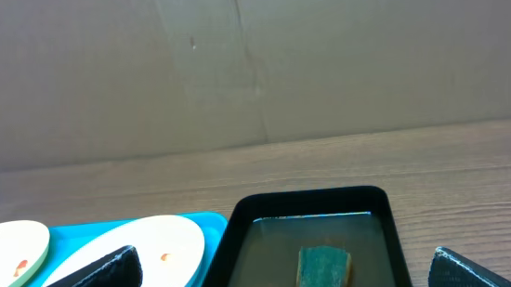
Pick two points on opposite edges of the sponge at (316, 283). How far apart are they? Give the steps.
True span ≈ 4.4 cm
Edges: (297, 282), (346, 286)
Span in the image = √((346 - 297)² + (286 - 282)²) = 49 px
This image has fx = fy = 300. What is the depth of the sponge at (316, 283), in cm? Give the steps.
Distance = focal length × true span / span in the image = 300 × 4.4 / 49 = 26.9 cm
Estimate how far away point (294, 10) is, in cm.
52.4
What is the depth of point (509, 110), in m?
0.555
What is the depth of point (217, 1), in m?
0.532
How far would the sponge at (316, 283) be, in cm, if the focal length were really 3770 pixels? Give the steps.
Distance = focal length × true span / span in the image = 3770 × 4.4 / 49 = 338.5 cm
